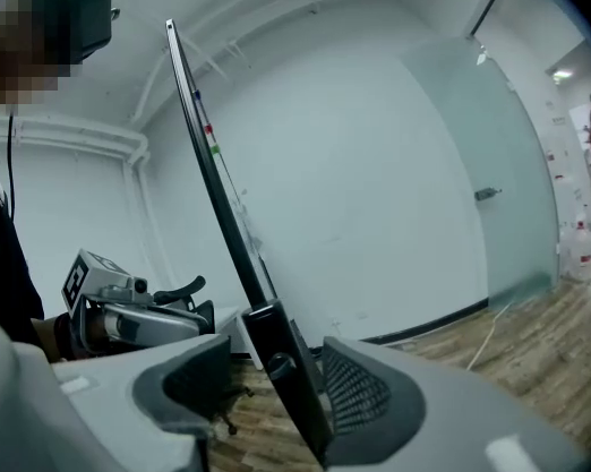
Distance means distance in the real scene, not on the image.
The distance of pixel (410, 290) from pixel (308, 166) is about 4.1ft.
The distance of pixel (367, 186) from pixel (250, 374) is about 6.5ft.
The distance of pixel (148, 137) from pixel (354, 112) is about 8.1ft.
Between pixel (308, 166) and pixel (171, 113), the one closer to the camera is pixel (308, 166).
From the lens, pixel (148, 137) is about 5.4ft away.
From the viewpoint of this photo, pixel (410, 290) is 3.9ft away.
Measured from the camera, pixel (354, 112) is 4.0ft away.
